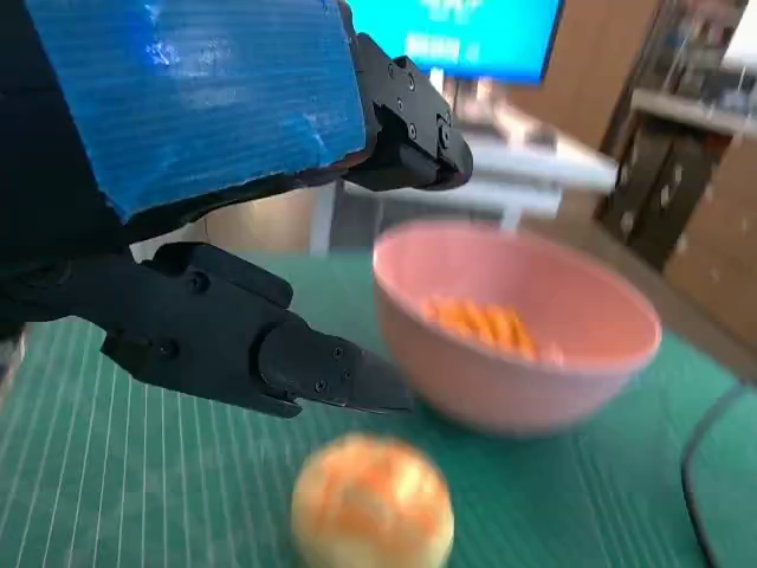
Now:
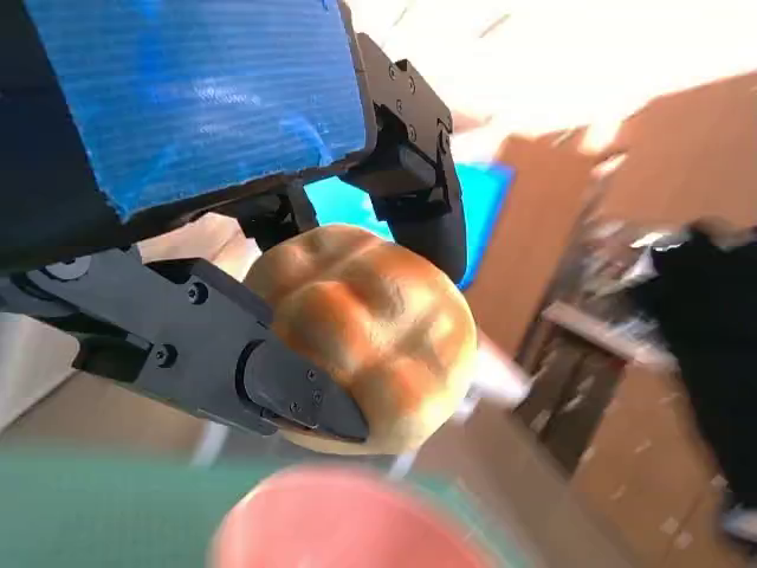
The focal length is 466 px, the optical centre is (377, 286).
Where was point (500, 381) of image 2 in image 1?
[586, 171]
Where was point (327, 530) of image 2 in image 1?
[456, 274]
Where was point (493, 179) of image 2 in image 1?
out of view
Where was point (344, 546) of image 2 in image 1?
[473, 285]
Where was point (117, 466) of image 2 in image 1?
[266, 262]
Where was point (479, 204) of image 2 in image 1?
out of view
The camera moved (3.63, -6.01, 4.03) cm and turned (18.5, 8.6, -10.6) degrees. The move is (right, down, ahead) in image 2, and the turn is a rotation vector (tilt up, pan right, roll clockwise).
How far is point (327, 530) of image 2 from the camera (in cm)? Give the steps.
Same point in image 1: (456, 274)
Lens distortion: small
Corrected for the turn = (456, 274) rotated by (-18.5, -8.6, 10.6) degrees = (374, 436)
Parallax in y = 436 − 530 = -94 px
Pixels from centre = 436 − 286 = 150 px
Depth = (focal length × move down − pixels from centre × move ahead) ÷ parallax = (466 × (-6.01) − 150 × 4.03) ÷ (-94) = (-2800.66 − 604.5) ÷ (-94) = -3405.16 ÷ (-94) = 36.2 cm
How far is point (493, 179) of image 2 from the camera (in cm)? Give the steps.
Same point in image 1: out of view, so can't triangulate
Depth by eye ≈ 115.8 cm
